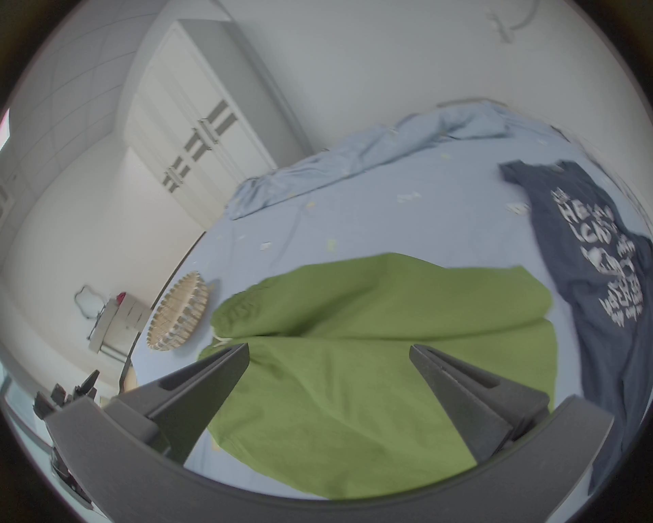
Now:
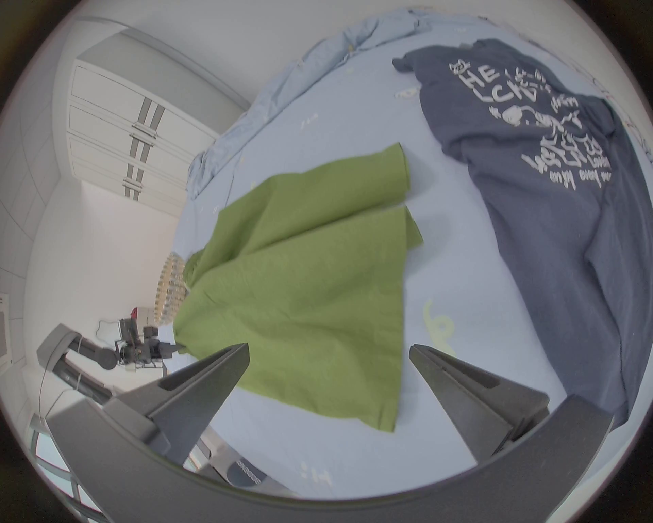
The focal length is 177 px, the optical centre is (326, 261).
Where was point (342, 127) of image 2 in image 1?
[455, 222]
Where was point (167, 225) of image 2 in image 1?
[190, 229]
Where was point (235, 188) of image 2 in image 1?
[300, 234]
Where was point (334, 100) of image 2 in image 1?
[436, 186]
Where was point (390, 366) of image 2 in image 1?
out of view
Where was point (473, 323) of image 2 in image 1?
out of view
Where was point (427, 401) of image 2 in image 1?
out of view
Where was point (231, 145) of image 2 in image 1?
[297, 184]
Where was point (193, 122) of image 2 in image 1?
[257, 145]
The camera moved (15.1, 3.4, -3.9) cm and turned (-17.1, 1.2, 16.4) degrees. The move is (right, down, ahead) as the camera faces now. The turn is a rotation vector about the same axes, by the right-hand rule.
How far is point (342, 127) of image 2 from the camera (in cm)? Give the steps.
Match in image 1: (455, 222)
Lens distortion: too large to triangulate
Estimated depth ≈ 26.1 cm
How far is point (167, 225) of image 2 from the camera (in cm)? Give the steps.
Match in image 1: (190, 229)
Lens distortion: too large to triangulate
Estimated depth ≈ 184.1 cm
